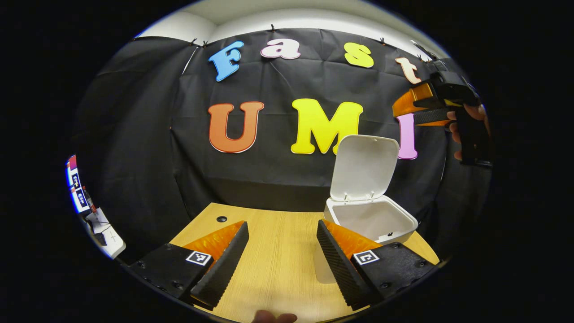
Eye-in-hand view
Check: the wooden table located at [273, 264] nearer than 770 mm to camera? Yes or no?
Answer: Yes
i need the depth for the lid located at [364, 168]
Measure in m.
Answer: Its depth is about 0.328 m.
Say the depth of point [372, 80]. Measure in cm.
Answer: It's about 57.1 cm away.
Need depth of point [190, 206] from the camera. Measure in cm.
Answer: About 72.7 cm from the camera.
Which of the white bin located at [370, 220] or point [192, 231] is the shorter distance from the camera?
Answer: The white bin located at [370, 220], I think.
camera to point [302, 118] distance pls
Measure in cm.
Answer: Roughly 62.1 cm from the viewpoint.
